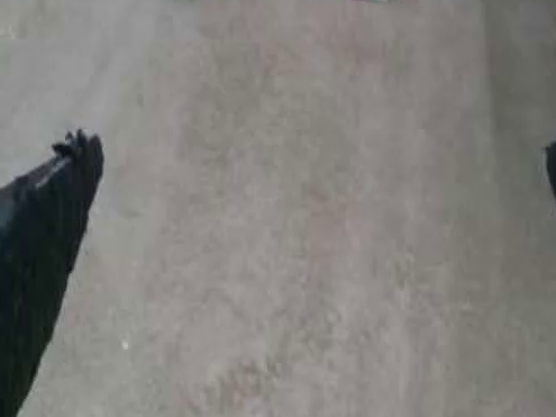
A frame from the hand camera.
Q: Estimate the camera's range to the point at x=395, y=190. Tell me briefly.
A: 59.4 cm.
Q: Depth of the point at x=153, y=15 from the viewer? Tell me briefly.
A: Somewhere near 70.6 cm.
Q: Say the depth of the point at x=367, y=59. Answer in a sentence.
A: Its depth is about 70.0 cm.
